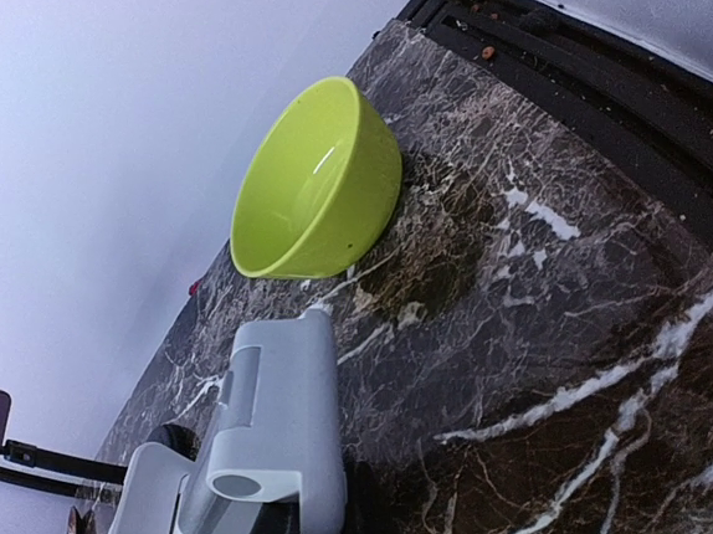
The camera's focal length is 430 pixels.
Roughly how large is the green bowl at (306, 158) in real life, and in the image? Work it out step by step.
Physical size: about 9.0 cm
Opposite edges: (268, 276), (371, 106)
Size in pixels = sqrt((371 - 268)^2 + (276 - 106)^2) = 199 px
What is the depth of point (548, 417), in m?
0.117
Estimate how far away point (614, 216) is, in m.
0.119
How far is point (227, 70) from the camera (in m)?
0.329
